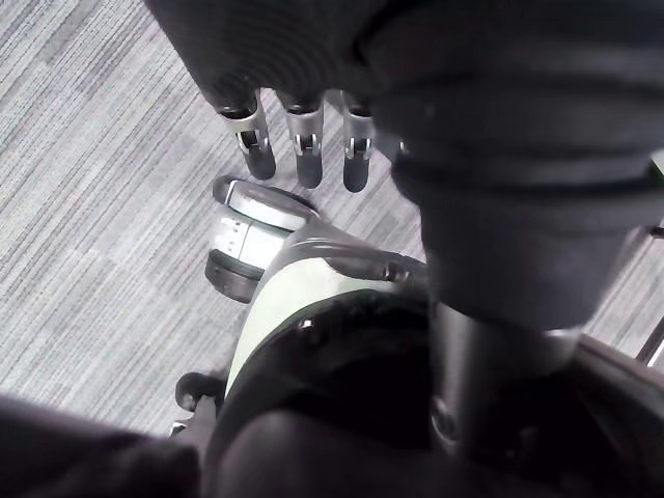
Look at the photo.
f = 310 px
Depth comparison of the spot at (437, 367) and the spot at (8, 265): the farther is the spot at (8, 265).
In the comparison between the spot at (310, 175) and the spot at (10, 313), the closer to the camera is the spot at (310, 175).
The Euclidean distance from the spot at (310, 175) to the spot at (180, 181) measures 453 mm.
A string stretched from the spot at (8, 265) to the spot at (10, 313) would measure 86 mm.
